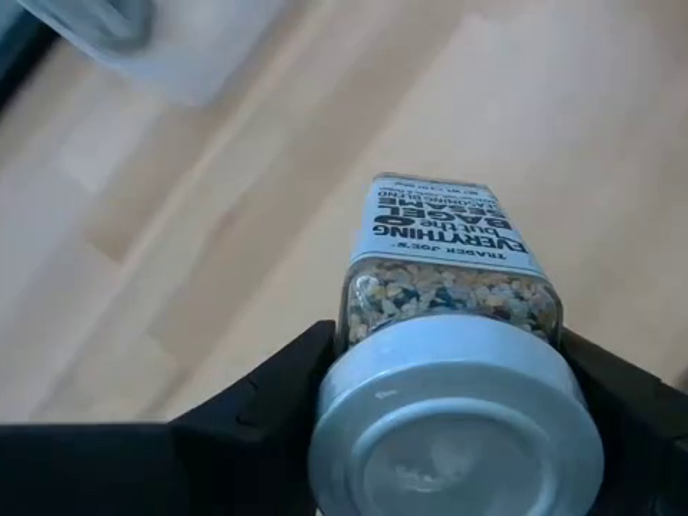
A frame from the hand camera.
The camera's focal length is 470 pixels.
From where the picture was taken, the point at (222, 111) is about thirty-four centimetres away.
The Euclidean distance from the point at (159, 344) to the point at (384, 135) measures twenty-one centimetres.
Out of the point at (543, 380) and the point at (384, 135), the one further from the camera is the point at (384, 135).
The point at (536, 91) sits thirty-one centimetres from the camera.
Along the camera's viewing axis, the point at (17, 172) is thirty-six centimetres out.
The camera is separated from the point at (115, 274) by thirty-four centimetres.
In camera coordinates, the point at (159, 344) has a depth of thirty-three centimetres.
